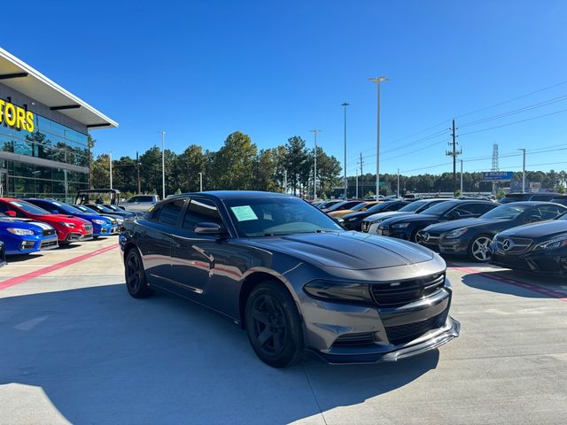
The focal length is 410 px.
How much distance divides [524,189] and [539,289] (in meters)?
69.4

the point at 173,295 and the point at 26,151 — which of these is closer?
the point at 173,295

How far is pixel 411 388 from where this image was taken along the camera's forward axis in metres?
3.19

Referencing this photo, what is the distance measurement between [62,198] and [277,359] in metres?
33.4

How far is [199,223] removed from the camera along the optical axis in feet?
14.1

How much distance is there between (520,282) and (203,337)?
5637mm

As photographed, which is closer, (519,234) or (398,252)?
(398,252)

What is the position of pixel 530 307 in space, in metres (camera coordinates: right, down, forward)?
(3.31, 1.28, 5.46)

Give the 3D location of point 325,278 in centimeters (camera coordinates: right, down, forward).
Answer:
(32, 51, 312)

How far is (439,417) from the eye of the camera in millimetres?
2771

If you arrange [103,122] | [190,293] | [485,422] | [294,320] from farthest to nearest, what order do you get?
[103,122]
[190,293]
[294,320]
[485,422]

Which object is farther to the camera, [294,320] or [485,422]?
[294,320]

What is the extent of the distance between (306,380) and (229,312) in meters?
1.06

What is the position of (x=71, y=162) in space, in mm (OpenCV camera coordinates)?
(-17489, -4126, 33531)

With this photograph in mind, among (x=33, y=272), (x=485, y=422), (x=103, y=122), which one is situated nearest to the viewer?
(x=485, y=422)

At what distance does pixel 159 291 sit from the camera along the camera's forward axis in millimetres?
5477

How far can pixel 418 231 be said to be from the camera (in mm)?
11094

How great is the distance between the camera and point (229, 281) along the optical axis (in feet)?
13.0

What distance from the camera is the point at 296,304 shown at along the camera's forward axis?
3242 millimetres

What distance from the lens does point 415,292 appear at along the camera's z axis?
3279 millimetres

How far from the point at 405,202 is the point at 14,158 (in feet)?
76.0

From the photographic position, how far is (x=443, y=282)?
3639mm

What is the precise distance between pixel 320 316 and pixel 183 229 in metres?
2.45
